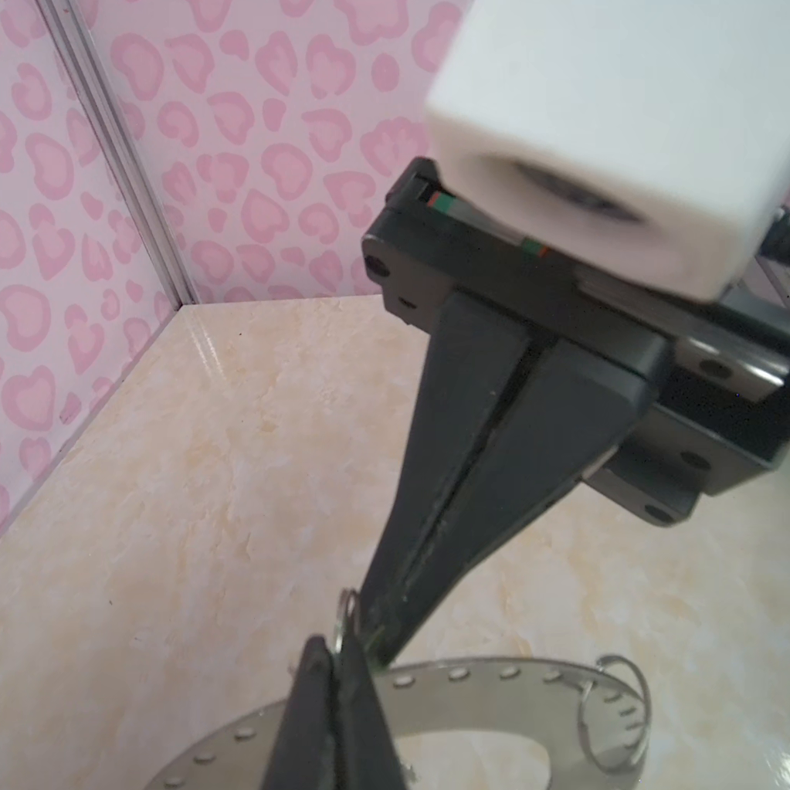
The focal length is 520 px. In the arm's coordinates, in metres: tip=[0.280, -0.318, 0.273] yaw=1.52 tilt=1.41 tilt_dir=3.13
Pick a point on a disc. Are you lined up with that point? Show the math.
Disc: at (609, 709)
Going straight down, the gripper lands: below the picture
Offset right in the picture ≈ 0.050 m
Offset up in the picture ≈ -0.001 m
Picture right, in the arm's axes = (cos(yaw), sin(yaw)) = (cos(1.52), sin(1.52)) = (0.051, 0.999)
Picture up, in the arm's axes = (-sin(yaw), cos(yaw)) = (-0.999, 0.051)
Move = offset right × picture right + offset up × picture up = 0.050 × (0.051, 0.999) + (-0.001) × (-0.999, 0.051) = (0.004, 0.050) m
New position = tip + move = (0.280, -0.318) + (0.004, 0.050) = (0.284, -0.268) m
Length of the move = √(0.004² + 0.050²) = 0.050 m
Lined up (within 0.02 m)? 0.050 ≥ 0.02, so no
